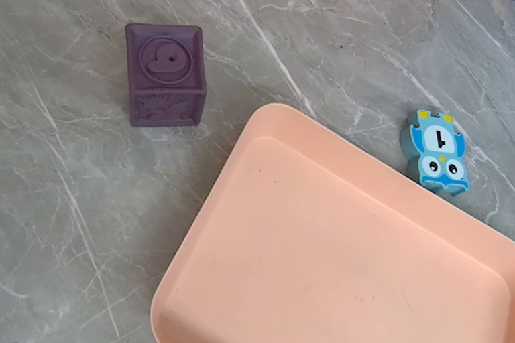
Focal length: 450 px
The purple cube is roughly 2.1 in across.
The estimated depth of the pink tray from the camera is 13.5 in.
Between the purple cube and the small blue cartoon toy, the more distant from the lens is the small blue cartoon toy.
